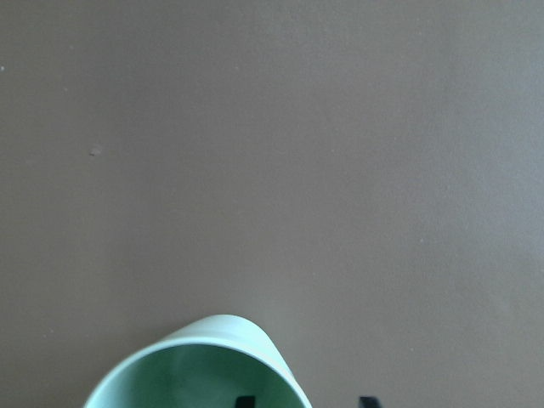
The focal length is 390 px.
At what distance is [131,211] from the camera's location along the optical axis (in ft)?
0.68

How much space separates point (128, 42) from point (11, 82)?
0.07 m

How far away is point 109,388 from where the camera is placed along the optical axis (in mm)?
128

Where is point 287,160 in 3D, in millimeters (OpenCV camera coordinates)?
(8, -23, 212)

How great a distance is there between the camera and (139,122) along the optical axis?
211 millimetres

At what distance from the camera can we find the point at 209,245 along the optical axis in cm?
20.8

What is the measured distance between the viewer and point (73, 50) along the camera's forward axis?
21.3 centimetres

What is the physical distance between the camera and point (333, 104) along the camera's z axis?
21.4 centimetres

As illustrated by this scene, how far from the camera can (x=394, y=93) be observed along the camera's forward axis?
21.5cm

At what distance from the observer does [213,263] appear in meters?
0.21

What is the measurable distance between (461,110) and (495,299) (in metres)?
0.10

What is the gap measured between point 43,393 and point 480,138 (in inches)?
10.51

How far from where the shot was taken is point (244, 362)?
0.20 meters

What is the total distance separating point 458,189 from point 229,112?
131 millimetres

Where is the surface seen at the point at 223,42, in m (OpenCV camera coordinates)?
(-0.027, -0.088, 0.215)

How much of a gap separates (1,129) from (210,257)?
0.13 m

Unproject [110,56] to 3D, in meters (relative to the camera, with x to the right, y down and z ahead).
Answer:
(-0.088, -0.079, 0.213)

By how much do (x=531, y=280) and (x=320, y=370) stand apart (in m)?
0.12
